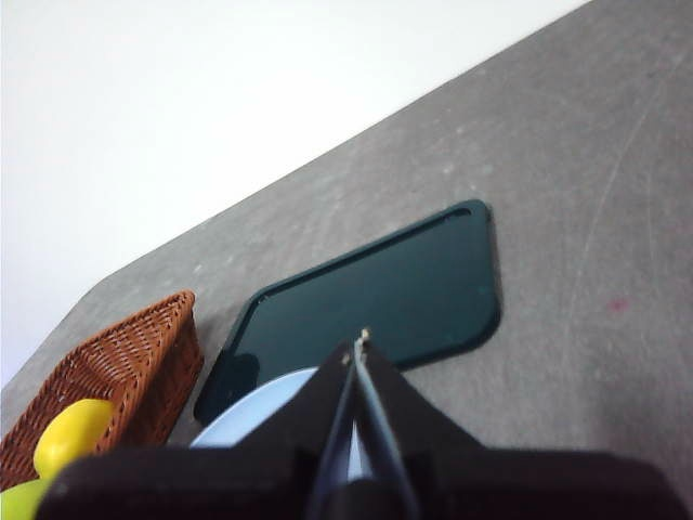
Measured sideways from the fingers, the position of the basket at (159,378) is 0.160 m left.
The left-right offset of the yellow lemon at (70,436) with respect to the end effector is 0.217 m left.
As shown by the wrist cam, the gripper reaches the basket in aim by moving down.
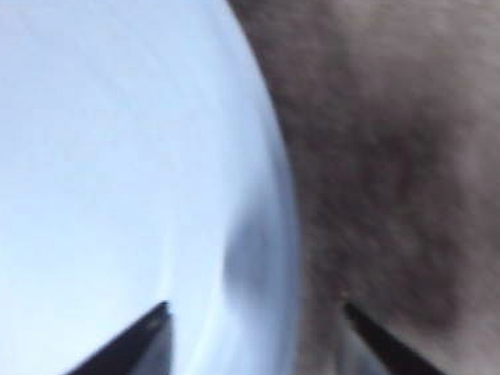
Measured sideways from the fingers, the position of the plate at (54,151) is 0.050 m left.
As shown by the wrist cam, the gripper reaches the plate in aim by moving up.
